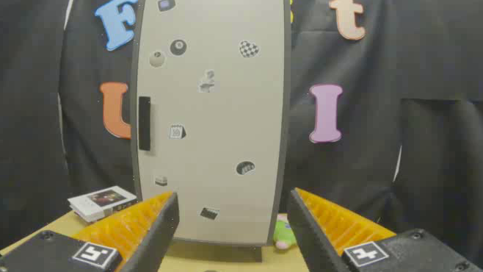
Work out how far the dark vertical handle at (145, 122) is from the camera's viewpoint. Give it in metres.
Estimated at 0.55m.
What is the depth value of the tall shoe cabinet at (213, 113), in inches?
I'd estimate 21in.
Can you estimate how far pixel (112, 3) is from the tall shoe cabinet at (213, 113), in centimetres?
They're about 109cm apart.
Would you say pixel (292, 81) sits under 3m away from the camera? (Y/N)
Y
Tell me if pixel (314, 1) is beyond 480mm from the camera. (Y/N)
Y
